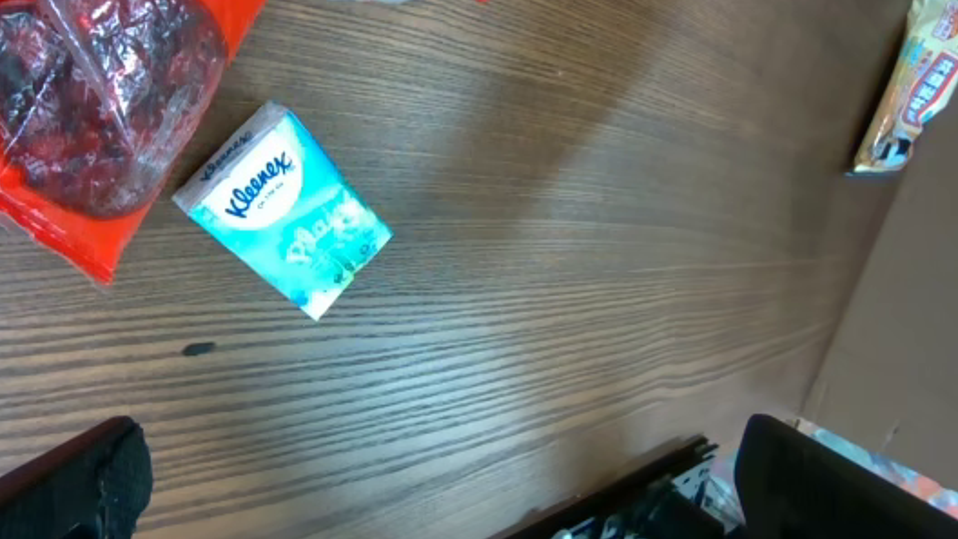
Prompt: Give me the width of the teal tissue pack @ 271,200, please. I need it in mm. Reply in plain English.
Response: The teal tissue pack @ 271,200 measures 49 mm across.

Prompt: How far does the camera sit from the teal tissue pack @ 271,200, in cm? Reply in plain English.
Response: Seen from the camera, the teal tissue pack @ 271,200 lies at a depth of 21.1 cm.

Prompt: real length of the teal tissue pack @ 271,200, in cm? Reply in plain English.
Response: Measured end to end, the teal tissue pack @ 271,200 is approximately 7.2 cm.

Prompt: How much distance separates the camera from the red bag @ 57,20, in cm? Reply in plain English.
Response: Looking through the camera, the red bag @ 57,20 is about 13.7 cm away.

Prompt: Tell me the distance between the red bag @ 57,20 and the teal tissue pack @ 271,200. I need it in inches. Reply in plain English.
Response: The distance of the red bag @ 57,20 from the teal tissue pack @ 271,200 is about 3.5 in.

